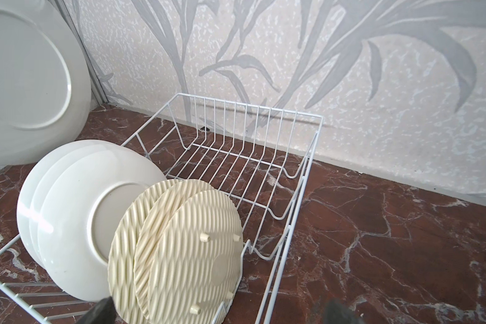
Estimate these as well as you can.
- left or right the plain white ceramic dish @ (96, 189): left
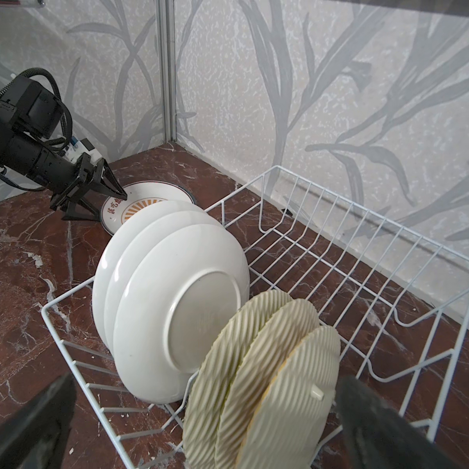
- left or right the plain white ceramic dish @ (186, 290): left
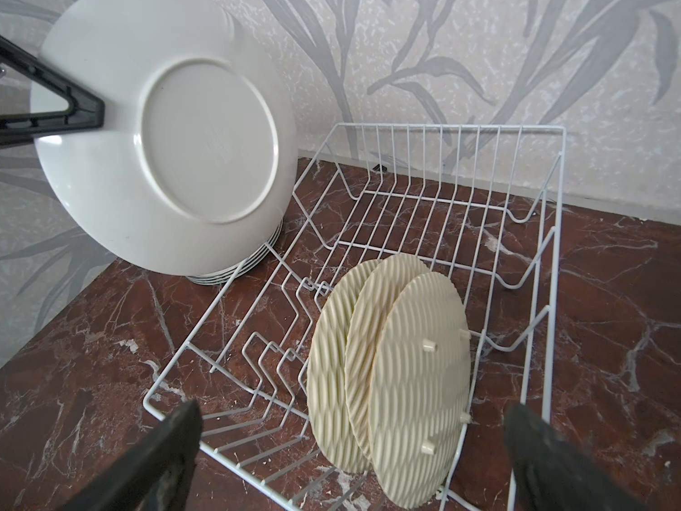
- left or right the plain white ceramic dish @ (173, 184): left
